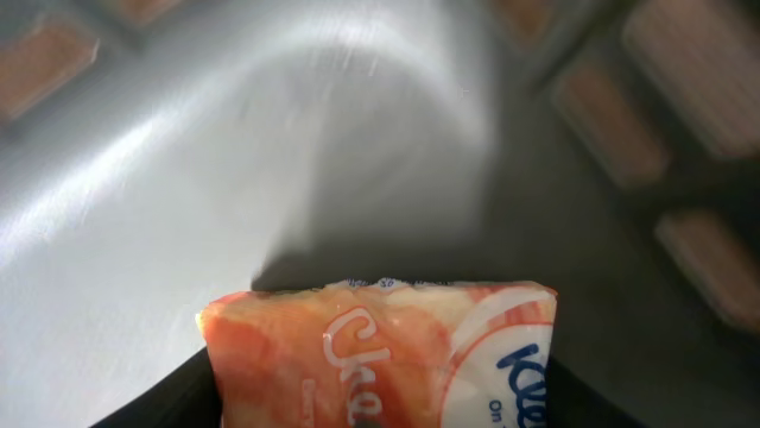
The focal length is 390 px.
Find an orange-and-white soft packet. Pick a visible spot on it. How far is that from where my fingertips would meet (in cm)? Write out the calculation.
Where the fingertips would meet: at (378, 351), depth ~ 9.5 cm
Orange-and-white soft packet: at (394, 354), depth ~ 6.3 cm
Ahead = object depth - fingertip depth = 6.3 - 9.5 = -3.2 cm
Right of the fingertips ~ 0.3 cm
Down from the fingertips ~ -1.1 cm
Straight-line distance = sqrt(ahead**2 + right**2 + down**2) = sqrt((-3.2)**2 + 0.3**2 + (-1.1)**2) = 3.4 cm
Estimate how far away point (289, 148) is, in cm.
9.7
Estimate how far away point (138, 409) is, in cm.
5.9
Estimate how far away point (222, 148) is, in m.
0.098
